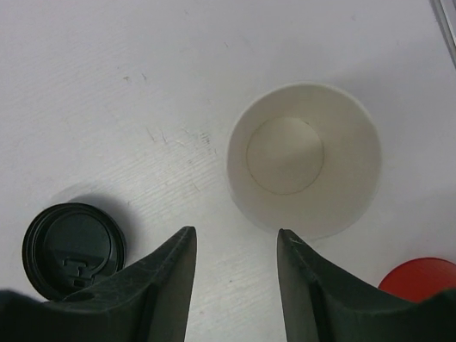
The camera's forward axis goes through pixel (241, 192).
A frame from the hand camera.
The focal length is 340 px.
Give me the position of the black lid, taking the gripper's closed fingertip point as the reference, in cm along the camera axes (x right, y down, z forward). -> [-15.2, 3.4, 16.2]
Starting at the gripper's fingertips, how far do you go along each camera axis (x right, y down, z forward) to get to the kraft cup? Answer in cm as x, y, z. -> [6.1, -4.9, 16.5]
